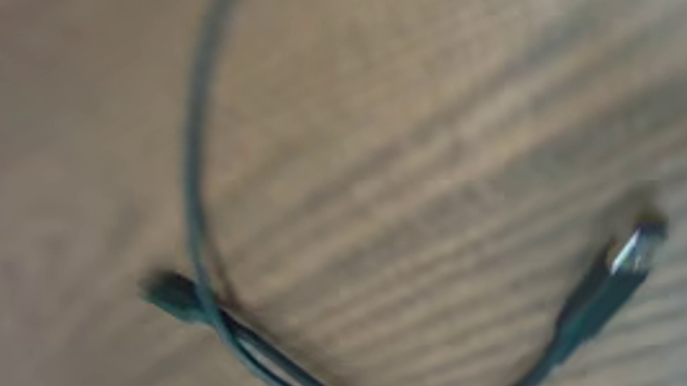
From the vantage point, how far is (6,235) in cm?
38.4

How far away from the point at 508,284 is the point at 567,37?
0.07 meters

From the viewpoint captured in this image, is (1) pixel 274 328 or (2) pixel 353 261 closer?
(2) pixel 353 261

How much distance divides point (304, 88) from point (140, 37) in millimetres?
73

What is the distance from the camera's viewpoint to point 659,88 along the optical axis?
0.20 metres

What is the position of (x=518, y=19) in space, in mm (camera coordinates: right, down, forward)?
(47, -47, 218)

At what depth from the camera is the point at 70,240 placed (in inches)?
14.10

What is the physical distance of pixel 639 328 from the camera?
220mm

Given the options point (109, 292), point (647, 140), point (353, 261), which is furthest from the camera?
point (109, 292)

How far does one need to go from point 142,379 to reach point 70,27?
0.457 feet

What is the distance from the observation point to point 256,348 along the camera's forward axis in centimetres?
31.0

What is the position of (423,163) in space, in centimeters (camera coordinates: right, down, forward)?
(2.4, -0.9, 24.8)

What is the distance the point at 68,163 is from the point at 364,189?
0.457 feet

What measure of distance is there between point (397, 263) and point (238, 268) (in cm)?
6.8

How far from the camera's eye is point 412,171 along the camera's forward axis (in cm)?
25.1

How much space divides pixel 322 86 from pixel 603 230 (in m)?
0.10

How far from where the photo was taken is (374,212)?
0.865ft

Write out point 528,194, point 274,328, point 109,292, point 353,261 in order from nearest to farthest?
1. point 528,194
2. point 353,261
3. point 274,328
4. point 109,292

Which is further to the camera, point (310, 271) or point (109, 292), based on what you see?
point (109, 292)

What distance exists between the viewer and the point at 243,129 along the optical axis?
0.944 ft

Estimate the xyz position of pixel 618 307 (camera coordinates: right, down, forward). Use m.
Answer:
(0.075, 0.032, 0.221)

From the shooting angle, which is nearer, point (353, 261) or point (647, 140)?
point (647, 140)

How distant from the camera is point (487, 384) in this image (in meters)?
0.26
